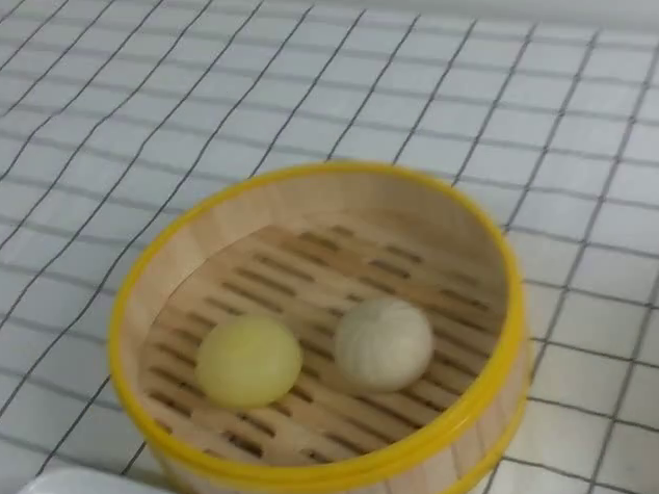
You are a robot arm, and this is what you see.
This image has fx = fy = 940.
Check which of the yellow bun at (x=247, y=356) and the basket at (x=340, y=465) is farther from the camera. The yellow bun.
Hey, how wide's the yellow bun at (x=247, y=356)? Around 5.5 cm.
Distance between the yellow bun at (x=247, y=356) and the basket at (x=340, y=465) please Around 9.5 cm.
